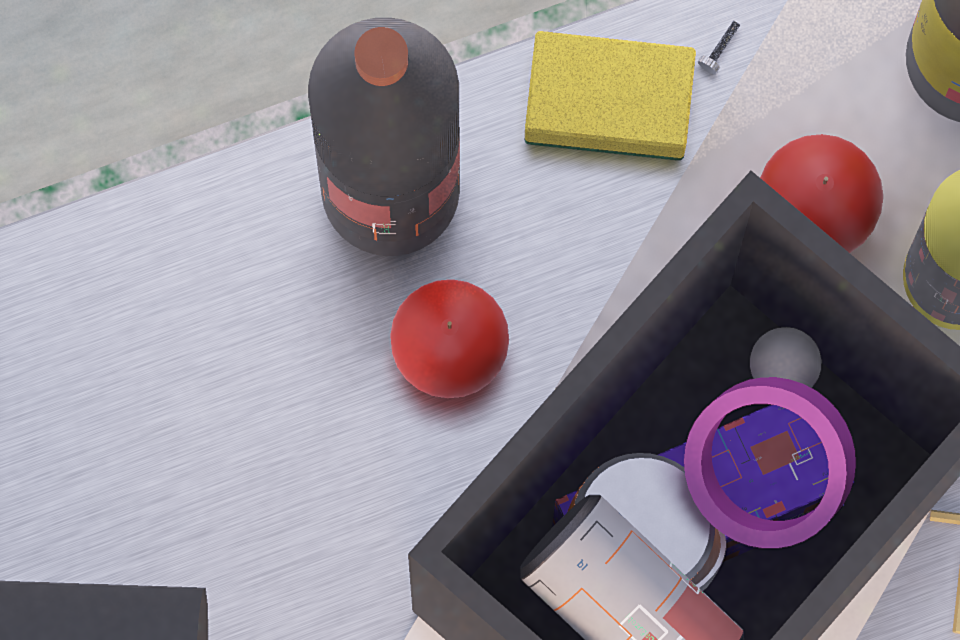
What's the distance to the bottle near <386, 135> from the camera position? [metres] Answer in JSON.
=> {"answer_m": 2.42}
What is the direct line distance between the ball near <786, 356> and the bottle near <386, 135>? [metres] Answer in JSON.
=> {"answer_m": 0.29}
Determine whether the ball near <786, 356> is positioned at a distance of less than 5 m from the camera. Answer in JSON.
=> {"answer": true}
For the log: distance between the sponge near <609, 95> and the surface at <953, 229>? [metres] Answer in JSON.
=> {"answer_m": 0.27}
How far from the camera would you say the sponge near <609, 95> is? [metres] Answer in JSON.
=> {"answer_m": 2.66}
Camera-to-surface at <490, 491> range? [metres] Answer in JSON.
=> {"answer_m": 2.41}
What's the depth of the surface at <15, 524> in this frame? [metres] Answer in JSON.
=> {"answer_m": 2.63}
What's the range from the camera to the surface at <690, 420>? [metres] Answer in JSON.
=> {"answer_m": 2.64}
